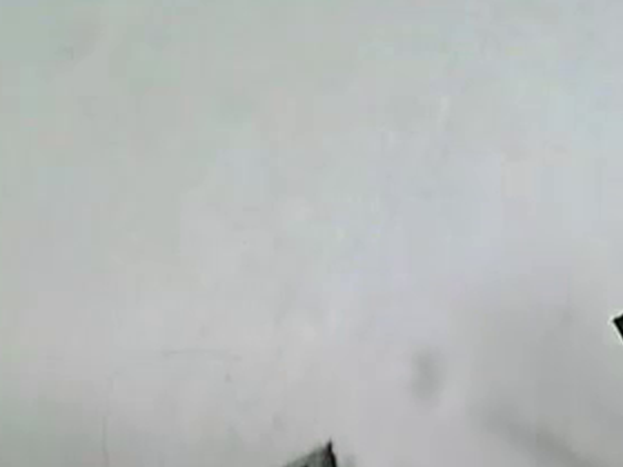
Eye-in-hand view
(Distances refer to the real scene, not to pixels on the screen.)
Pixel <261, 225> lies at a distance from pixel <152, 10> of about 0.098m.
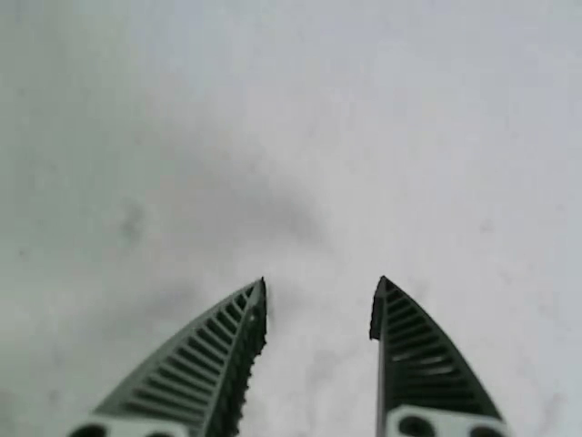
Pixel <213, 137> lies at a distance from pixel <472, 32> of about 0.121m.
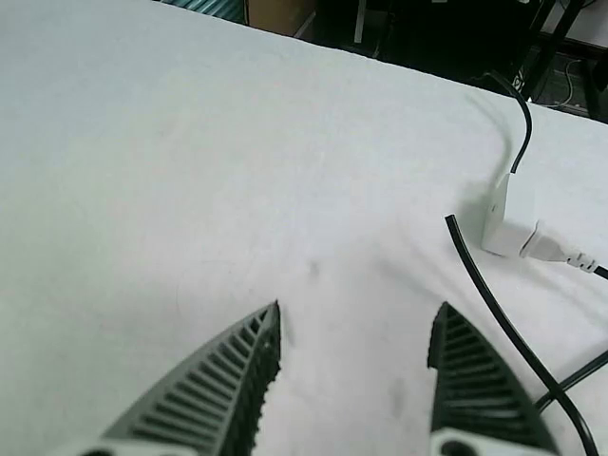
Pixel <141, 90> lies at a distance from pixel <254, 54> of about 0.105m.
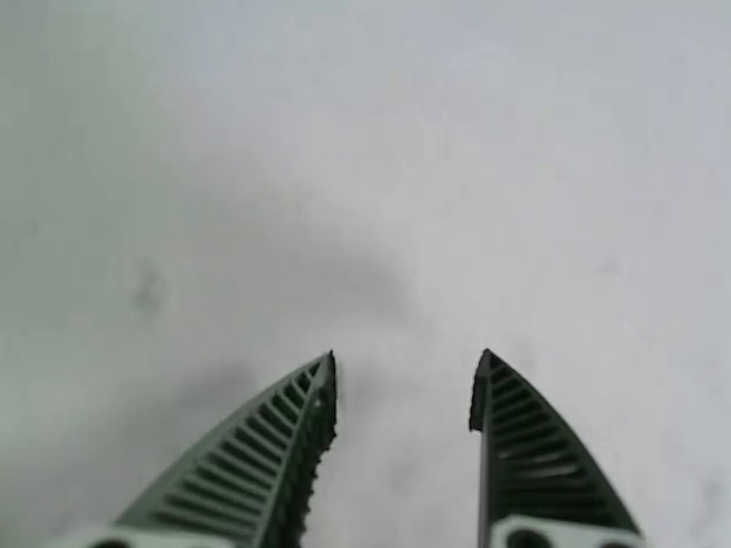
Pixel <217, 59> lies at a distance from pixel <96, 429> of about 0.112m.
